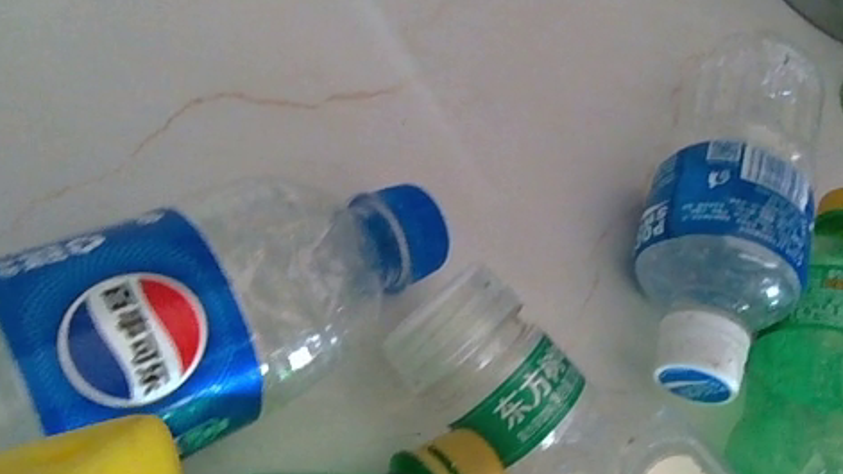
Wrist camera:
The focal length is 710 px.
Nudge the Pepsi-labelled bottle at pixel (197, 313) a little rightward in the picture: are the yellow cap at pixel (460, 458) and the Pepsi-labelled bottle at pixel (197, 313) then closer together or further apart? closer together
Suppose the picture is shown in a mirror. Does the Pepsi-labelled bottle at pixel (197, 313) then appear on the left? no
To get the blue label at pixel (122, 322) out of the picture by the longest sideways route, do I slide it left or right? right
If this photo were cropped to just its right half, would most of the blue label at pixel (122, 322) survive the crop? no
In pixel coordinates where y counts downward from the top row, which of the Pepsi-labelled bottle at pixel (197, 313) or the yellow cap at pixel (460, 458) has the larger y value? the yellow cap
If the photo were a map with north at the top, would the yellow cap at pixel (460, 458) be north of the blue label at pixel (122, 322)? no
